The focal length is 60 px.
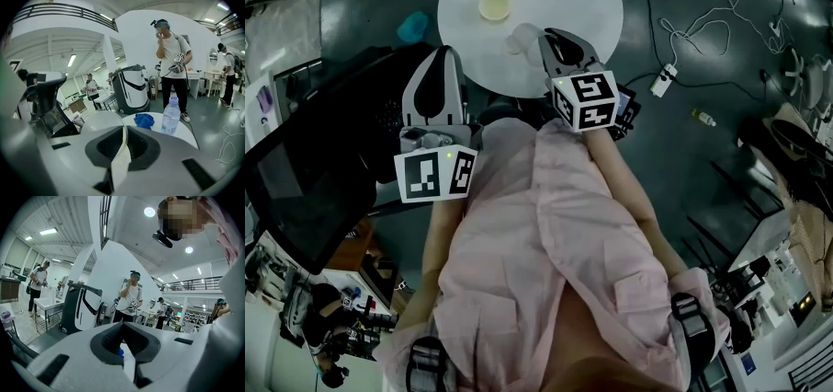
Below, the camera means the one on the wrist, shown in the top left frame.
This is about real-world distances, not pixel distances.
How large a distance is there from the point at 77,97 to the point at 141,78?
3.460 metres

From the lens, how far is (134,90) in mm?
1081

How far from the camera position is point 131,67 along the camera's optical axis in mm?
969

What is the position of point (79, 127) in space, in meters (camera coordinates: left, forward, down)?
(1.013, 1.162, 0.706)

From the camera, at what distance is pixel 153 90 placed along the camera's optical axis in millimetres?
1512

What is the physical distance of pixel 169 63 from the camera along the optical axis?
583 mm

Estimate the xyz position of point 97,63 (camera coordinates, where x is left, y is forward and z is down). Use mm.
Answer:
(2092, 4318, -2845)

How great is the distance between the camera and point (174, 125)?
16.5cm

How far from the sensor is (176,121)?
0.515 ft

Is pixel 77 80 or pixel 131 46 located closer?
pixel 131 46

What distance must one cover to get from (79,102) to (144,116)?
10.800ft

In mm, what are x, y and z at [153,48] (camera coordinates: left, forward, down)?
(-992, 1417, -1586)

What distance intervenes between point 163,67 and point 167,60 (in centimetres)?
10.4

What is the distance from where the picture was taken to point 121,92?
4.043ft

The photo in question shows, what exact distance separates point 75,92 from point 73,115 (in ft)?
17.126

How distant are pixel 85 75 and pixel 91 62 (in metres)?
2.107

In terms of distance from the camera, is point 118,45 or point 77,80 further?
point 77,80

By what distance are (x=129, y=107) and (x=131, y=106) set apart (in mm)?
54

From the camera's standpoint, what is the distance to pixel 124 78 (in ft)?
3.490

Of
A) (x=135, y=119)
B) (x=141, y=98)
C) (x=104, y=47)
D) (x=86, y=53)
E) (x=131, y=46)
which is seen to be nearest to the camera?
(x=135, y=119)

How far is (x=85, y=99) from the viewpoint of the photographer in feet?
11.493

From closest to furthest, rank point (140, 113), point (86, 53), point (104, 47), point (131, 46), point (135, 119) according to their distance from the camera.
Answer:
point (135, 119)
point (140, 113)
point (104, 47)
point (131, 46)
point (86, 53)
